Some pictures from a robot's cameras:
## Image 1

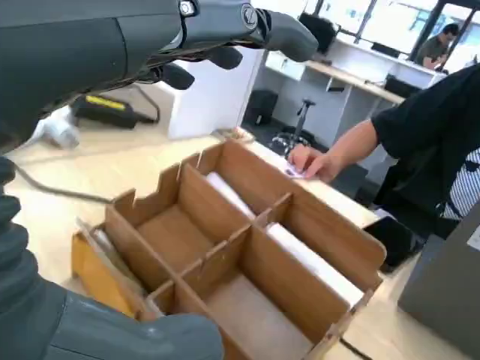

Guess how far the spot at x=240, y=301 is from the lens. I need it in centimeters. I'd say 26 cm.
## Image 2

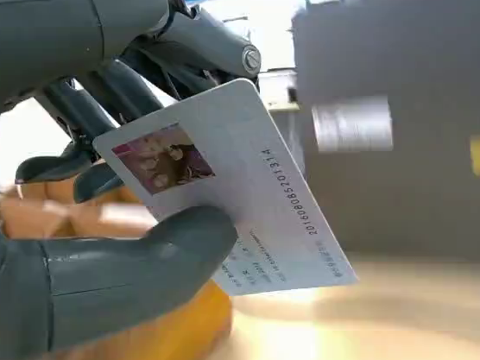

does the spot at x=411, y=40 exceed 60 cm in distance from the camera nope
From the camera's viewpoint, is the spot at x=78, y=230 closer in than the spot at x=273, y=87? yep
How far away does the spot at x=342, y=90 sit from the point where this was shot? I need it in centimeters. It's 31 cm away.
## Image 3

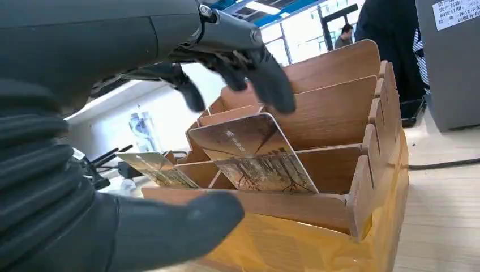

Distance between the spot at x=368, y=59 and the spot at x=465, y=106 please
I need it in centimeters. The distance is about 17 cm.
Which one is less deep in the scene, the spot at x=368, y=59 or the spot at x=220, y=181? The spot at x=220, y=181 is in front.
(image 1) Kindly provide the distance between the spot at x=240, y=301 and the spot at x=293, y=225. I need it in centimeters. I get 8 cm.
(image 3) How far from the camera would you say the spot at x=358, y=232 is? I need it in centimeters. The camera is 11 cm from the spot at x=358, y=232.
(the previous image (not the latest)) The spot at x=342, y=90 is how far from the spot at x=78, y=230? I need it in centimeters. Looks like 23 cm.
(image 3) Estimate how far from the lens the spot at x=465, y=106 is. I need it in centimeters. I'd estimate 29 cm.
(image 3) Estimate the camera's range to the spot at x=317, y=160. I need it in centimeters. About 15 cm.
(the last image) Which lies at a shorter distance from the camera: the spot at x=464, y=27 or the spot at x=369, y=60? That would be the spot at x=369, y=60.
